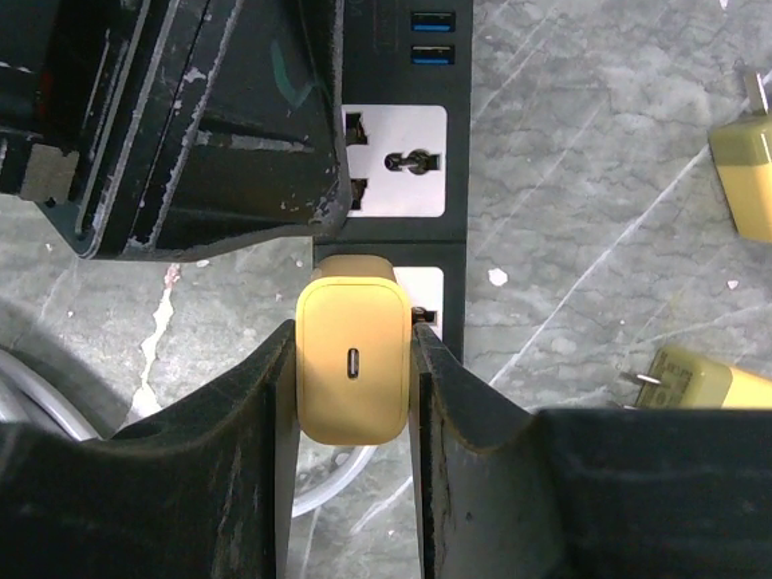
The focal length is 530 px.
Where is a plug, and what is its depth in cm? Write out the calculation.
Position in the image: (755, 150)
Edge pixels: (753, 73), (753, 239)
Span in the image = 239 - 73 = 166 px
True span ≈ 6.0 cm
Depth = focal length · true span / span in the image = 530 · 6.0 / 166 = 19.2 cm
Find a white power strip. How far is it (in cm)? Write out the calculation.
Position in the image: (401, 130)
Edge pixels: (395, 106), (395, 216)
Span in the image = 216 - 106 = 110 px
True span ≈ 3.3 cm
Depth = focal length · true span / span in the image = 530 · 3.3 / 110 = 15.9 cm
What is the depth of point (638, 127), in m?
0.198
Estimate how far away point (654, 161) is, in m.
0.200
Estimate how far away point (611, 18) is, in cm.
19.0
